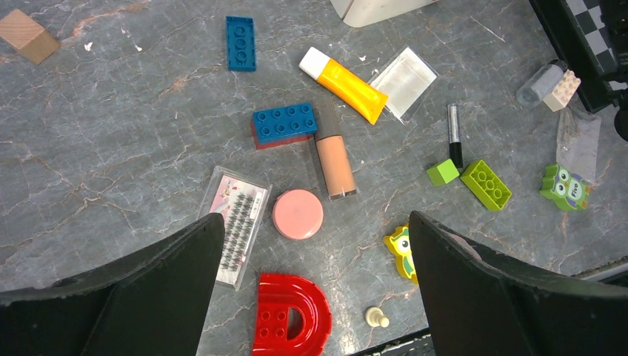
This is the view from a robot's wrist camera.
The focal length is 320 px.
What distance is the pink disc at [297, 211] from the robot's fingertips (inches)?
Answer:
7.9 in
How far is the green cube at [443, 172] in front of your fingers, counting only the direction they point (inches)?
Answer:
7.0 in
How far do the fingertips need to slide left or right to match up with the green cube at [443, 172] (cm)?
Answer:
Right: 16.0 cm
